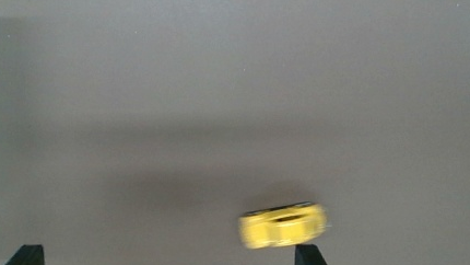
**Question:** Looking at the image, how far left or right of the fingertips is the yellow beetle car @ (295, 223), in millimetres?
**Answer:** 139 millimetres right

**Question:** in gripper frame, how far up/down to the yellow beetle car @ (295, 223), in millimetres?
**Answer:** 148 millimetres down

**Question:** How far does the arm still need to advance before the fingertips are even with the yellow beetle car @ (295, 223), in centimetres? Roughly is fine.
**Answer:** ~38 centimetres

